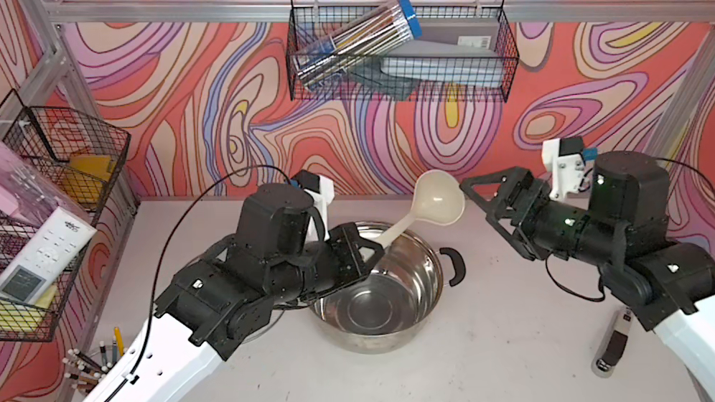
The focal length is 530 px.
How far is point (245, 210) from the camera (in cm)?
48.9
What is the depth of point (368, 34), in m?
0.81
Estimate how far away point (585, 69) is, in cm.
103.1
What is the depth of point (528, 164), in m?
1.21
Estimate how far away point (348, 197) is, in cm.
126.7
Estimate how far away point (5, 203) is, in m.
0.68
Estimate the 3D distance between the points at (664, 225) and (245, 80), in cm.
79.6
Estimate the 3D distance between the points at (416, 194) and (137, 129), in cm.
64.9
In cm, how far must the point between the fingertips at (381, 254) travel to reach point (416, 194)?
18.0
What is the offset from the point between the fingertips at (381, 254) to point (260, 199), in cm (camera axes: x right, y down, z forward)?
-12.2, -5.4, -19.0
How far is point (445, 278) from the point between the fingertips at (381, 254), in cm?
29.5
